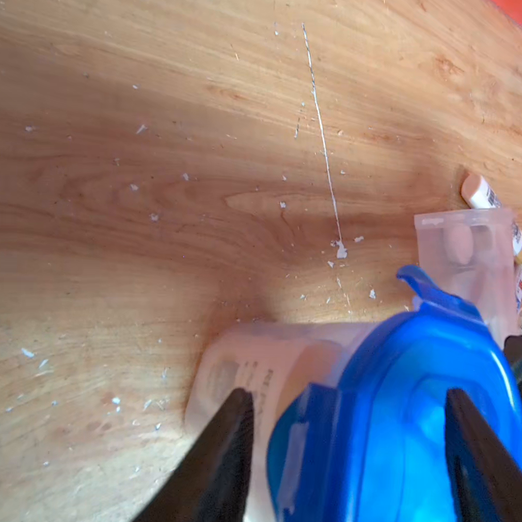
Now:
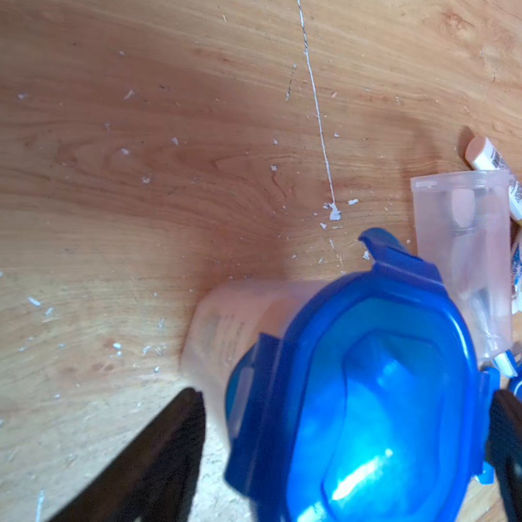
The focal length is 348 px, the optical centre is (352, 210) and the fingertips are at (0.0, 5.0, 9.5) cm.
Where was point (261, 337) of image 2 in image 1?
[310, 387]
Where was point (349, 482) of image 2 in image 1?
out of view
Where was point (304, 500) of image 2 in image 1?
out of view
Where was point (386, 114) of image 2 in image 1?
[388, 152]
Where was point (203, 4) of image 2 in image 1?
[216, 43]
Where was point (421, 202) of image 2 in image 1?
[424, 239]
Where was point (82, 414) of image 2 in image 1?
[74, 484]
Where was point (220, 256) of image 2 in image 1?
[228, 297]
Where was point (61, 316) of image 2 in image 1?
[56, 368]
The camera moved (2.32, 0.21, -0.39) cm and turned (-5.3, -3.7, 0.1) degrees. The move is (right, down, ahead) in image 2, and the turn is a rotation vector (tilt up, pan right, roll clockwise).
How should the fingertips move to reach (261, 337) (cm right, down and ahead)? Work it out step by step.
Match in image 1: (310, 387)
Lens distortion: small
Without the rotation = (310, 387) rotated by (5.3, 3.7, -0.1) degrees = (334, 347)
Disparity in x = 334 - 261 = 73 px
Pixels from centre = 334 - 352 = -18 px
Depth = (focal length * move right - pixels from centre * move ahead) / disparity = (348 * 2.32 - (-18) * (-0.39)) / 73 = (807.36 - 7.02) / 73 = 800.34 / 73 = 11.0 cm
Right of the camera ≈ -2.9 cm
Down from the camera ≈ 3.8 cm
Offset = (right, down, depth) - fingertips = (-2.9, 3.8, 11.0) - (0.0, 5.0, 9.5) = (-2.9, -1.2, 1.5) cm
Between the fingers? no
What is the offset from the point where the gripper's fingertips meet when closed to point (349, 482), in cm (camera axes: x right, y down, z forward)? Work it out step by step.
Match in image 1: out of view, so can't triangulate
Estimated depth ≈ 9.8 cm
Right of the camera ≈ -0.1 cm
Down from the camera ≈ 7.2 cm
Offset = (right, down, depth) - fingertips = (-0.1, 7.2, 9.8) - (0.0, 5.0, 9.5) = (-0.1, 2.2, 0.3) cm
Between the fingers? no
